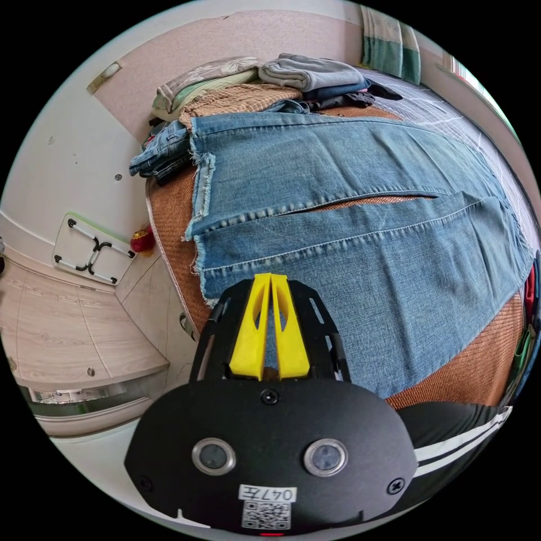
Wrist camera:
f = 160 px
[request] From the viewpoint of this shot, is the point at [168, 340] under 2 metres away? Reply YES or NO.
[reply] YES.
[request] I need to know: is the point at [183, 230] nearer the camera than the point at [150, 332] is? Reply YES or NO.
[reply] YES.
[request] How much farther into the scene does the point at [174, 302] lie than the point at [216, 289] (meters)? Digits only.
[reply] 0.821
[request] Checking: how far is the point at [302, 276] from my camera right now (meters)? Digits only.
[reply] 0.227
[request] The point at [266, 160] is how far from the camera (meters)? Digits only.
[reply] 0.286
